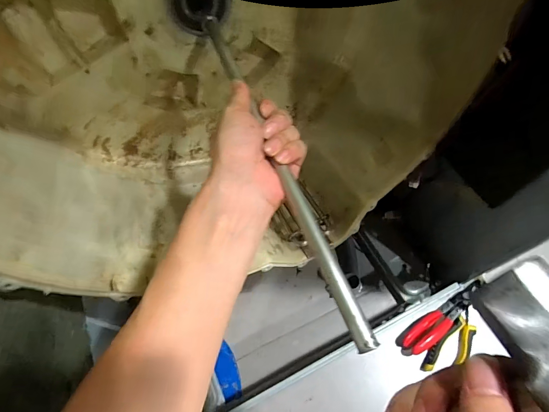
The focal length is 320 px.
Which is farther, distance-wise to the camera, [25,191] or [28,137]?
[28,137]

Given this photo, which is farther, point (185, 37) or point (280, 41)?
point (280, 41)

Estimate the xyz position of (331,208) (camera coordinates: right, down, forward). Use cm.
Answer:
(9.6, 0.3, 54.1)

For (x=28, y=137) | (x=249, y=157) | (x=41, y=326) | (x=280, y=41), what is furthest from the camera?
(x=280, y=41)

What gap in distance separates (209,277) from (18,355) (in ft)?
0.663

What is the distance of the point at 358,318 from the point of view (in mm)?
208

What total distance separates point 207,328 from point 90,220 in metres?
0.235

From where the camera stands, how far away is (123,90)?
1.375 feet

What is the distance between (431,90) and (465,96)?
0.160 feet

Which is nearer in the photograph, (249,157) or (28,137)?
(249,157)

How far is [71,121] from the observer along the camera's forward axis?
428 mm

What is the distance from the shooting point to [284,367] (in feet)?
1.974

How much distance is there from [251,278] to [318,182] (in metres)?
0.257

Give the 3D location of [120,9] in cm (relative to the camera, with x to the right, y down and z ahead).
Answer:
(-16.4, -21.0, 34.5)

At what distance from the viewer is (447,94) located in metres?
0.395

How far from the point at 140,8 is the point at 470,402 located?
17.04 inches

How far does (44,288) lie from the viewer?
0.295 metres

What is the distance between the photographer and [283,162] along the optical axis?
0.869 ft

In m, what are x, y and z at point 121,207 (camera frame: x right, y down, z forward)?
(-0.202, 0.002, 0.426)

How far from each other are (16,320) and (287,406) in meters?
0.470

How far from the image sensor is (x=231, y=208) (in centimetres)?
23.8

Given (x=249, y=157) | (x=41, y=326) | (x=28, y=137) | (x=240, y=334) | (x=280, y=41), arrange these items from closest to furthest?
1. (x=249, y=157)
2. (x=41, y=326)
3. (x=28, y=137)
4. (x=280, y=41)
5. (x=240, y=334)

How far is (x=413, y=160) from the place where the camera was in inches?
17.27
